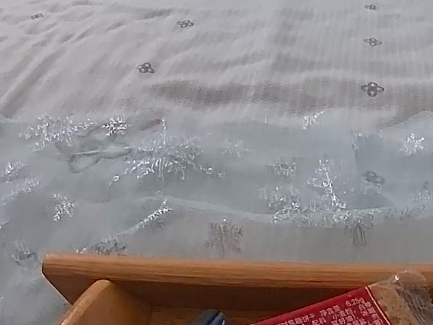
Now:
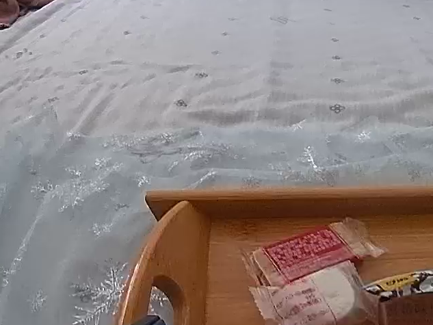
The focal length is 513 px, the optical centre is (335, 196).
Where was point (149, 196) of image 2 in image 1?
[49, 264]
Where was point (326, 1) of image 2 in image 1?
out of view
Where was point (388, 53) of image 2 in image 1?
out of view
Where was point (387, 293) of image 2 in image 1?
out of view
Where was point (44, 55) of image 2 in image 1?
out of view
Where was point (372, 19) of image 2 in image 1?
out of view
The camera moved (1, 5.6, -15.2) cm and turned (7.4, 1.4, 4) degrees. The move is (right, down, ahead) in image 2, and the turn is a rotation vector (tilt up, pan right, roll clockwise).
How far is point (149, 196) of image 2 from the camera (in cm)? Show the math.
In image 1: (49, 264)
Lens distortion: too large to triangulate
Depth ≈ 31.7 cm
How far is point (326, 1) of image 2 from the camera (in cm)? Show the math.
In image 1: out of view, so can't triangulate
Depth ≈ 88.5 cm
